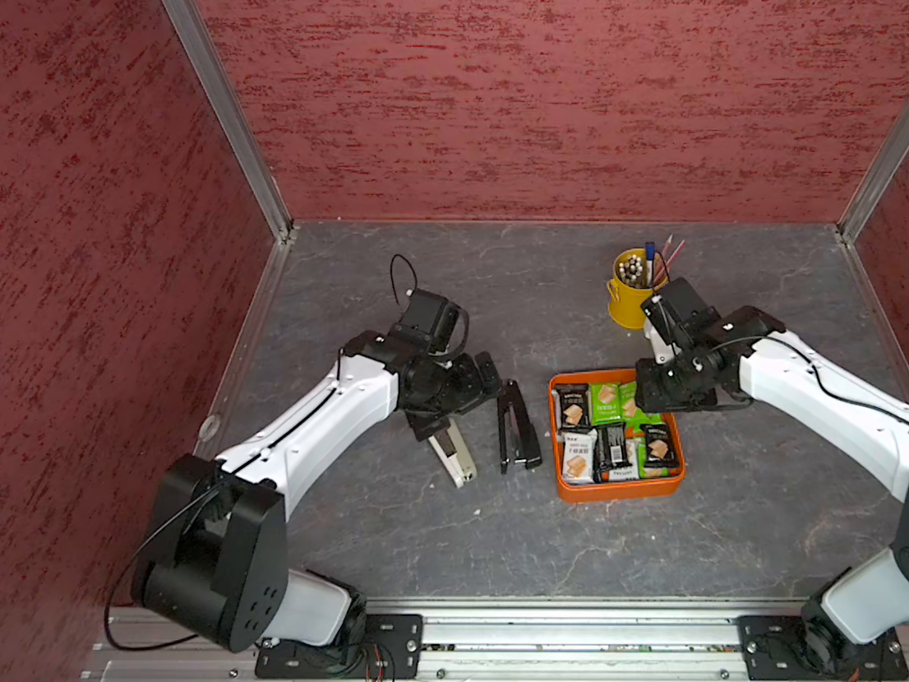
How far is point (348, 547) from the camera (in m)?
0.835
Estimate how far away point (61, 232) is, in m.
0.696
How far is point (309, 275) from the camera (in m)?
1.164
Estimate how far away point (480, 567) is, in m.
0.819
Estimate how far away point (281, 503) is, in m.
0.435
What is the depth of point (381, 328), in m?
1.074
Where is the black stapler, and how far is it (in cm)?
(519, 445), 90.8 cm
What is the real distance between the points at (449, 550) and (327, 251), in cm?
64.3
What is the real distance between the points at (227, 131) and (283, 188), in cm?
16.9
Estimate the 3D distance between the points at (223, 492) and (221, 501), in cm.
1.2
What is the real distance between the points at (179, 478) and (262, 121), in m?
0.813
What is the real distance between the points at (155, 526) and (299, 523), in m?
0.458
